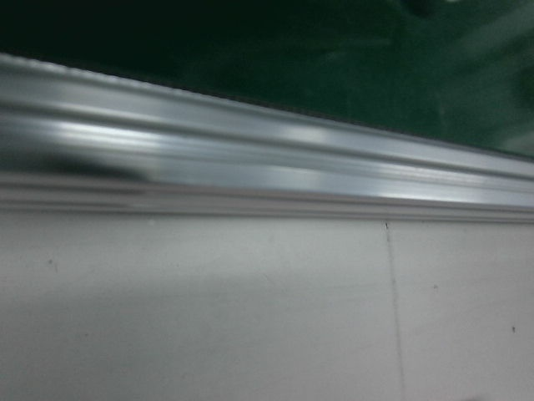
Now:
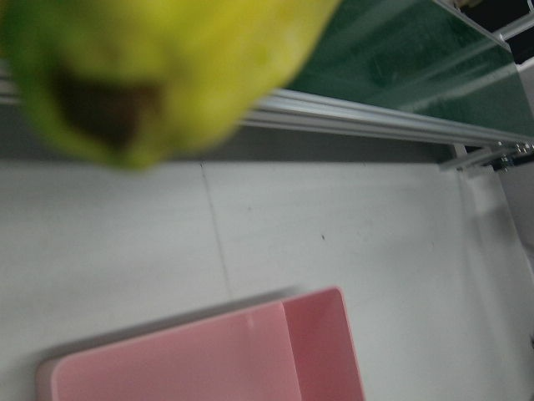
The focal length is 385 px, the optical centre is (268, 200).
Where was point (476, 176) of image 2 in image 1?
out of view
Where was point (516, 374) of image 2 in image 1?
out of view
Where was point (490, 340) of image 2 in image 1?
out of view
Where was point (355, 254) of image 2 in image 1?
out of view
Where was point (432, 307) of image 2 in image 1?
out of view
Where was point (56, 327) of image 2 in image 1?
out of view
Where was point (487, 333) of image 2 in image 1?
out of view
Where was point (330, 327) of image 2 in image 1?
out of view
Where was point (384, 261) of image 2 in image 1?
out of view
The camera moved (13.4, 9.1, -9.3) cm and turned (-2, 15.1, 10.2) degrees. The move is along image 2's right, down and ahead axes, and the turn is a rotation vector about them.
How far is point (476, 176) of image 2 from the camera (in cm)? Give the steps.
In image 1: out of view, so can't triangulate
Estimated depth ≈ 129.1 cm
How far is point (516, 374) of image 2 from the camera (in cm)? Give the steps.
In image 1: out of view, so can't triangulate
Estimated depth ≈ 112.3 cm
